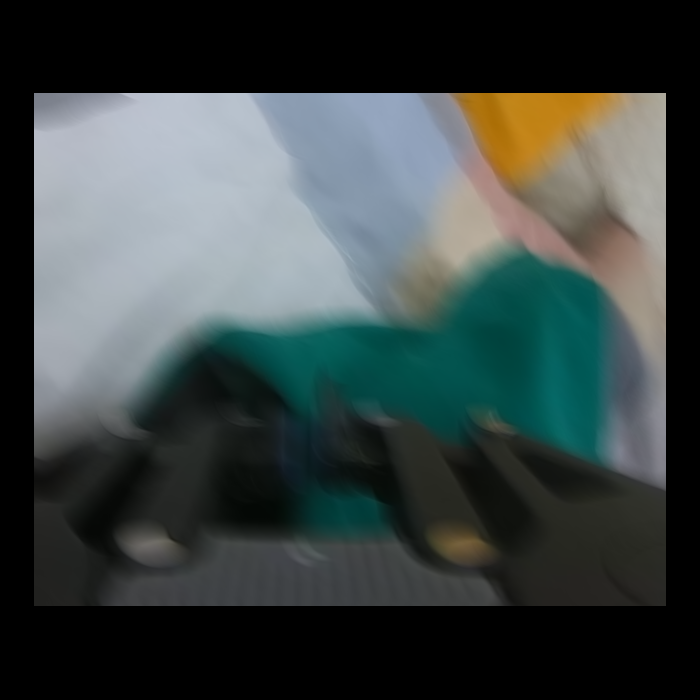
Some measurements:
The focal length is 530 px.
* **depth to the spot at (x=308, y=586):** 6 centimetres
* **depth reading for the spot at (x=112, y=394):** 15 centimetres
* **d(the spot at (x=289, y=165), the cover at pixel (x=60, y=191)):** 14 centimetres
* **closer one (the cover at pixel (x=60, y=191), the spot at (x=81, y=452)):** the spot at (x=81, y=452)
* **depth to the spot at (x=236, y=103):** 23 centimetres
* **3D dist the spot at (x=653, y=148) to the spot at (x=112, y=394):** 91 centimetres
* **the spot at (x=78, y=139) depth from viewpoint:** 15 centimetres
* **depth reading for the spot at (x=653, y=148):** 76 centimetres
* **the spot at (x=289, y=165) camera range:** 26 centimetres
